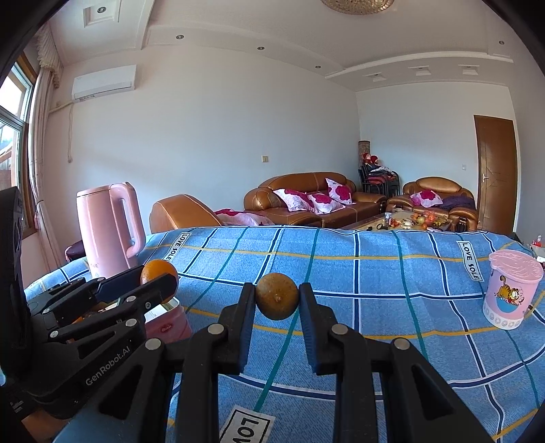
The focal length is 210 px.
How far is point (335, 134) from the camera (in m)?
3.492
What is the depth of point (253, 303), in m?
0.108
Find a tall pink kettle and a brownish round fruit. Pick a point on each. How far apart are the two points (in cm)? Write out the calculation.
Tall pink kettle: at (110, 251), depth ~ 36.0 cm
Brownish round fruit: at (277, 294), depth ~ 10.9 cm
Offset across the image ~ 36.7 cm
Depth offset = 36.0 - 10.9 = 25.1 cm
Total distance = sqrt(offset across the image**2 + depth offset**2) = sqrt(36.7**2 + 25.1**2) = 44.5 cm
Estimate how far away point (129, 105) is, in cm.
157.9
